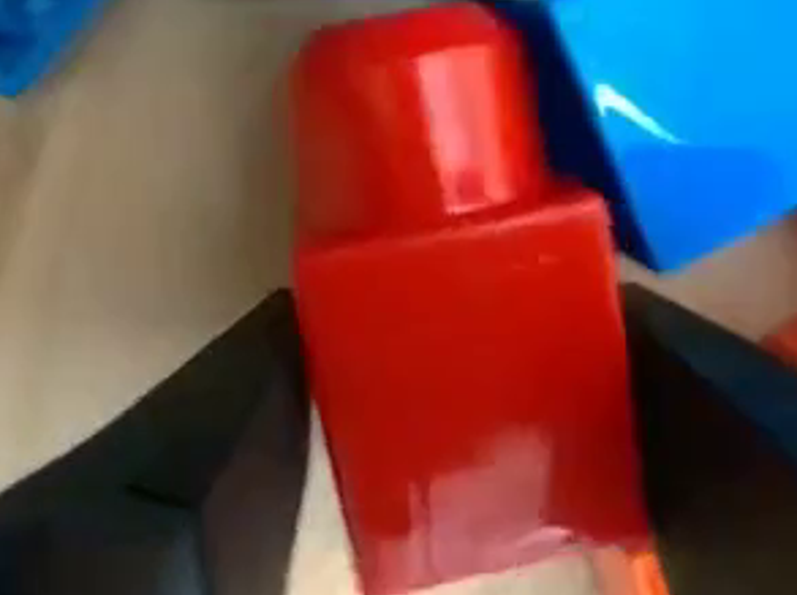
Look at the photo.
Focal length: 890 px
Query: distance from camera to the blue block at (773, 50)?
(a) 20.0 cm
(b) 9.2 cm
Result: (b)
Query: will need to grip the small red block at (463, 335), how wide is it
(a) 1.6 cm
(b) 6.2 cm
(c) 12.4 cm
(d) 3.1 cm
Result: (d)
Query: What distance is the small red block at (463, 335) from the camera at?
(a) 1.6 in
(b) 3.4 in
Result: (b)
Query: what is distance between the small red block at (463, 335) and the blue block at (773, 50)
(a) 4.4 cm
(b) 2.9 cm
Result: (a)
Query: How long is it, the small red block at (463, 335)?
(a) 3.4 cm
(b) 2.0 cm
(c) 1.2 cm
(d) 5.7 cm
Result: (d)
